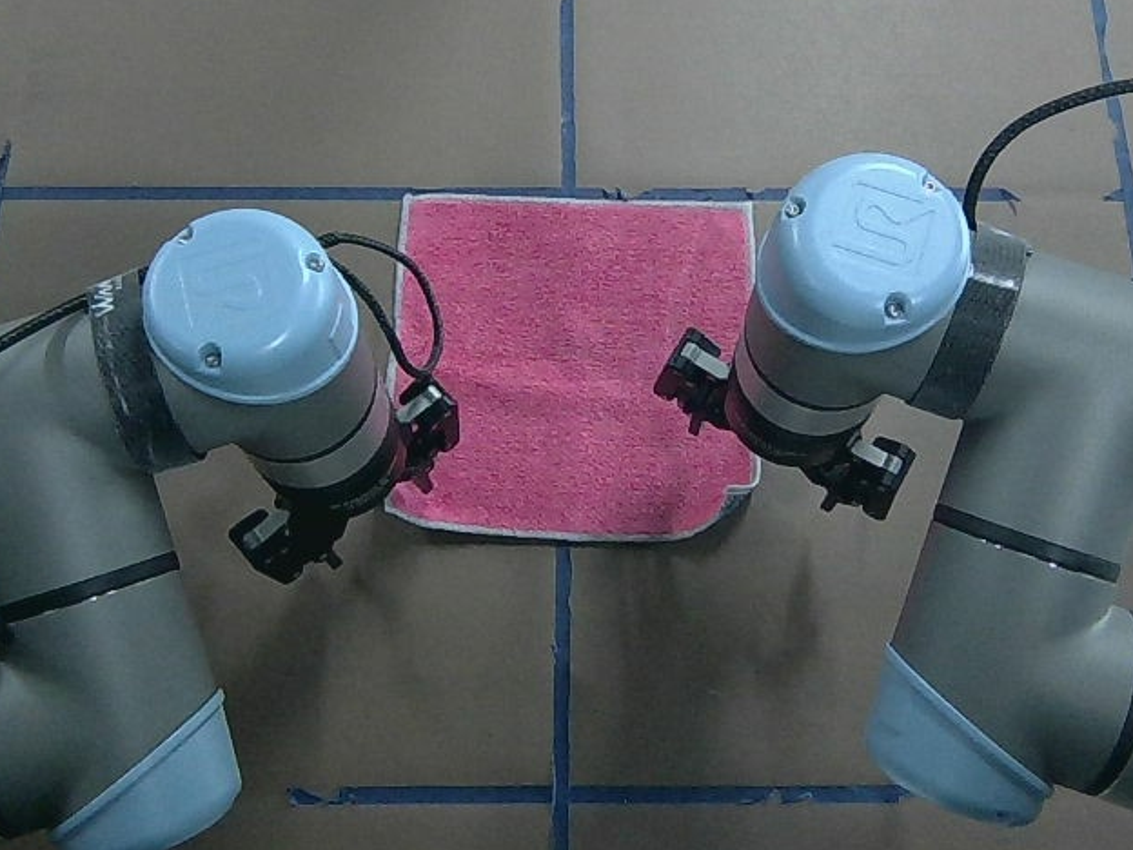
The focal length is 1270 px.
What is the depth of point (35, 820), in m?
0.496
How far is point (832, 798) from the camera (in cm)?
75.7
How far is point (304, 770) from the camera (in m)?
0.761
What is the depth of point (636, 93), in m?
0.931
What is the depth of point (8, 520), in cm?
49.2
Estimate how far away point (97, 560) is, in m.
0.497
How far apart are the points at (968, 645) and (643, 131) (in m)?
0.522
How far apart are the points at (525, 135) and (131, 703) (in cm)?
52.6
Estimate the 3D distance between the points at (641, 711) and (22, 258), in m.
0.519
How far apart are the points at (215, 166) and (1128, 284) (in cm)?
63.5
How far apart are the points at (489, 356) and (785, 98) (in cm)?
29.2
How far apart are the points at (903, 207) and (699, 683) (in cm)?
40.2
